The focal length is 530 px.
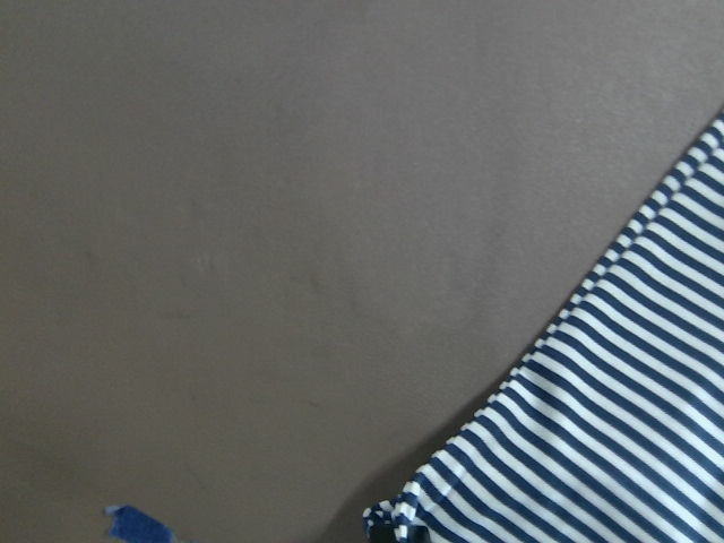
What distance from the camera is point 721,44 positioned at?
7.30 inches

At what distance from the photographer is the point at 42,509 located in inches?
6.63

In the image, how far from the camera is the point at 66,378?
0.170 m

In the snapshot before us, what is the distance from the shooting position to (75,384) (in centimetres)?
17.0

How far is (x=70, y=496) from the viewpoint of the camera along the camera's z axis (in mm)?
169

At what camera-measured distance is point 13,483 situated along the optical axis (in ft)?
0.548

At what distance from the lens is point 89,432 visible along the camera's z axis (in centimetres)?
17.0

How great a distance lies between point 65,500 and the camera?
0.555ft

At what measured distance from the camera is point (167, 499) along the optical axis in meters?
0.173
